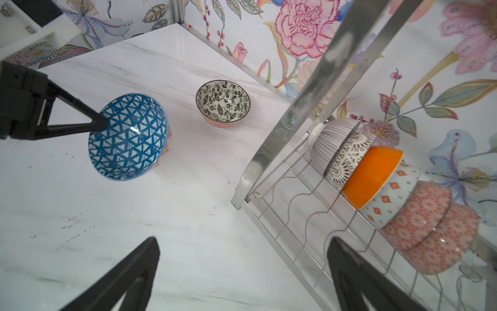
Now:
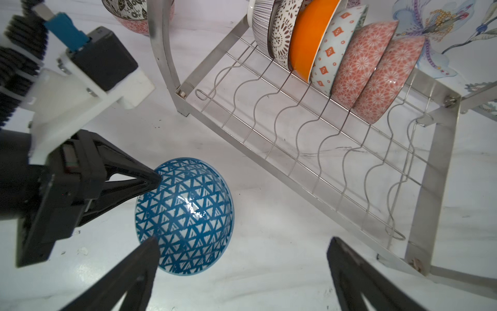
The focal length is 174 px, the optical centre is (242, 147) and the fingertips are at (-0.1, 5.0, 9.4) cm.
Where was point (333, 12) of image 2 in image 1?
[393, 171]
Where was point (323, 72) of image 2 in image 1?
[377, 212]
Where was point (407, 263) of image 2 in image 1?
out of view
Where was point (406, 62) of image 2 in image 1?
[463, 235]
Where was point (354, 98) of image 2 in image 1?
[406, 246]
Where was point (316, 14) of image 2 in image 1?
[373, 164]
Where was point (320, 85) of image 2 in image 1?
[370, 219]
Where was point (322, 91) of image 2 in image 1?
[370, 223]
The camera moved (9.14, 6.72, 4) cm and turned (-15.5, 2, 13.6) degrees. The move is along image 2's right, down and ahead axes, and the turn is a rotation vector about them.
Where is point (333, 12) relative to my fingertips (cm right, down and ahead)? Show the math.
In image 1: (393, 171)
Lens distortion: small, but non-square pixels can throw off triangulation
Depth by eye ≈ 21.0 cm
Right of the camera ≈ 11.1 cm
Down from the camera ≈ -15.2 cm
From the fingertips = (right, down, depth) - fingertips = (11.1, -15.2, 21.0) - (-0.1, 5.0, 9.4) = (11.2, -20.2, 11.6) cm
Between the fingers? no
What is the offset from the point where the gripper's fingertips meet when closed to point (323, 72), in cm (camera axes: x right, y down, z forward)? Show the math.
In image 1: (377, 212)
Lens distortion: small, but non-square pixels can throw off triangulation
Depth by eye ≈ 24.4 cm
Right of the camera ≈ 11.5 cm
Down from the camera ≈ -9.8 cm
From the fingertips = (right, down, depth) - fingertips = (11.5, -9.8, 24.4) - (-0.1, 5.0, 9.4) = (11.6, -14.8, 15.0) cm
Between the fingers? no
